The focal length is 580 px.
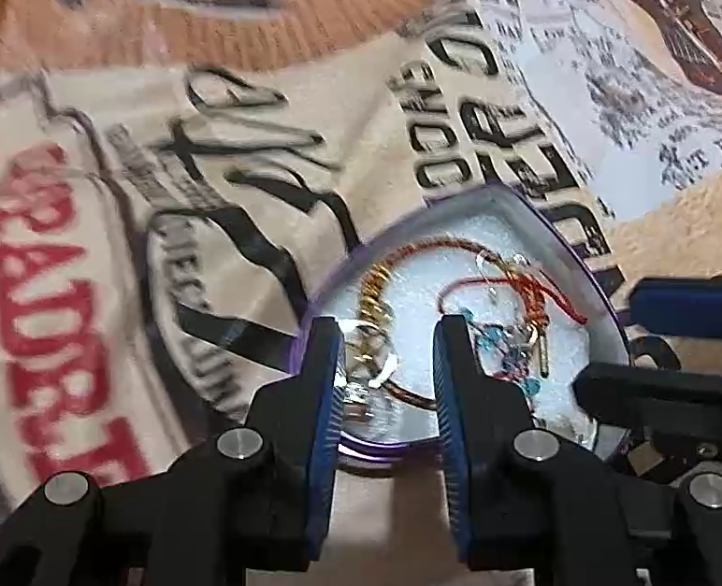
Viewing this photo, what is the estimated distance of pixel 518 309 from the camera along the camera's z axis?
180 millimetres

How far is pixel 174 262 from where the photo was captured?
18.9cm

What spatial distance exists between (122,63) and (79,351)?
22.7 centimetres

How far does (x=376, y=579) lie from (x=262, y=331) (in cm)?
8.7

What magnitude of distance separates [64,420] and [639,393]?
0.519 feet

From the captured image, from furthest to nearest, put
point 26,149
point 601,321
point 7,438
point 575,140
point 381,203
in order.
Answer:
point 26,149
point 575,140
point 381,203
point 601,321
point 7,438

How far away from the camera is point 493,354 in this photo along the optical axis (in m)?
0.172

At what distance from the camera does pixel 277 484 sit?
0.082 metres

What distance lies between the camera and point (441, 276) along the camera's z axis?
183 millimetres

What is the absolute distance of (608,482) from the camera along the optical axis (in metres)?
0.074

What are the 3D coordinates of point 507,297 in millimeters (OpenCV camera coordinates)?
(47, 2, 182)

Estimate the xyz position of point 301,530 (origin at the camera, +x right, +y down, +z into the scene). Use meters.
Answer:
(-0.008, 0.033, 0.075)

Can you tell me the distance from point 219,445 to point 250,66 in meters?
0.317

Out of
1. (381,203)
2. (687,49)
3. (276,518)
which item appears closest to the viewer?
(276,518)

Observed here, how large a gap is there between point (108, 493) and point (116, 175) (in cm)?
19.8

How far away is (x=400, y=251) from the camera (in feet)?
0.605

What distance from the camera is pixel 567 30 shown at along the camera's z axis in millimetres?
303

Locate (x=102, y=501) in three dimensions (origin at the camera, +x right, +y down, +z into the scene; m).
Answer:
(-0.039, 0.033, 0.076)

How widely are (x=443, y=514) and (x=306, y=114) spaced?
0.205 meters

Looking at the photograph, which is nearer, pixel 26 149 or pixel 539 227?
pixel 539 227

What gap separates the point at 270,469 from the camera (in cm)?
8.4

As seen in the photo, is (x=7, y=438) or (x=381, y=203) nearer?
(x=7, y=438)
